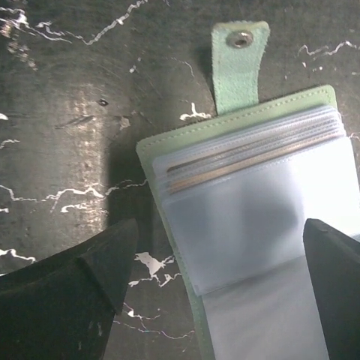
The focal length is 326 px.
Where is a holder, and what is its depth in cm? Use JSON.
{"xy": [250, 195], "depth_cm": 15.5}
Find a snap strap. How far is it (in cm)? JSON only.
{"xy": [240, 67], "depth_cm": 14.3}
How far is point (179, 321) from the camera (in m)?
0.183
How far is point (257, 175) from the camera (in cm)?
15.4
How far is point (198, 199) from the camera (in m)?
0.151
